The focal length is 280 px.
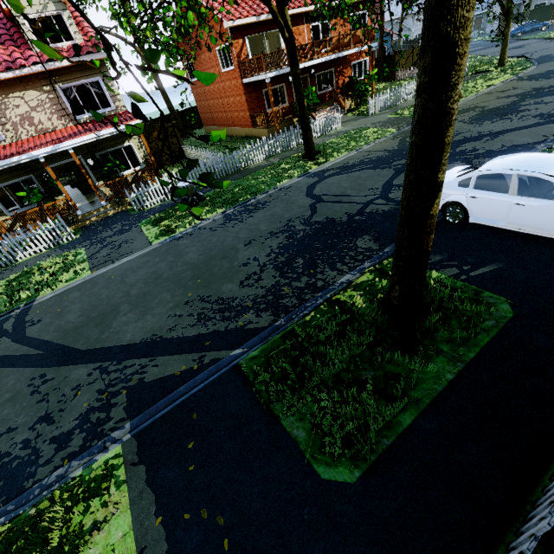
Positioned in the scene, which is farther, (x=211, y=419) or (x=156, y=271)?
(x=156, y=271)

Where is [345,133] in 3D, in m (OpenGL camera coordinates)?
(4.25, 8.84, -17.09)

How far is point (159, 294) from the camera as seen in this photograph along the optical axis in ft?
25.8

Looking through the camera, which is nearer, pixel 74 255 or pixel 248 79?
pixel 74 255

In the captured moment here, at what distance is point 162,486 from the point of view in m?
3.95

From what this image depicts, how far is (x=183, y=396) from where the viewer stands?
514 centimetres

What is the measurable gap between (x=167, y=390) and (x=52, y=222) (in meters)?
11.1

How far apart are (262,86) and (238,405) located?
21885 mm

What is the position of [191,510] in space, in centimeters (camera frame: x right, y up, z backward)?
(-112, -306, -364)

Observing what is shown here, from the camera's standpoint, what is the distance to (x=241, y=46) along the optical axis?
59.2 ft

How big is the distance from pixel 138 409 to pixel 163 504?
1810 millimetres

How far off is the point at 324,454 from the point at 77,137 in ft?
51.3

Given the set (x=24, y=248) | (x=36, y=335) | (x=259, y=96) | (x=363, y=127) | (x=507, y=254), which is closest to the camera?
(x=507, y=254)

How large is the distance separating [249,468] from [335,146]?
51.5 ft

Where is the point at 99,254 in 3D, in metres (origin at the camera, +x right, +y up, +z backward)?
(-6.94, 0.90, -10.86)

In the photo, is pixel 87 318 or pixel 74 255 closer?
pixel 87 318

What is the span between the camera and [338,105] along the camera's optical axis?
21641 millimetres

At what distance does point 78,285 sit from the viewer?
942cm

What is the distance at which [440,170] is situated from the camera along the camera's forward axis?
11.5 ft

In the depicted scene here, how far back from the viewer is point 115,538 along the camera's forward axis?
360cm

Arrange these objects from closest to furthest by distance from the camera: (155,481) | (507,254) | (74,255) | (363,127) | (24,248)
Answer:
(155,481)
(507,254)
(74,255)
(24,248)
(363,127)

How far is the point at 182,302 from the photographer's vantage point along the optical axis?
7.36 metres

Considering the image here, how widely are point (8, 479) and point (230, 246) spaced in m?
7.01
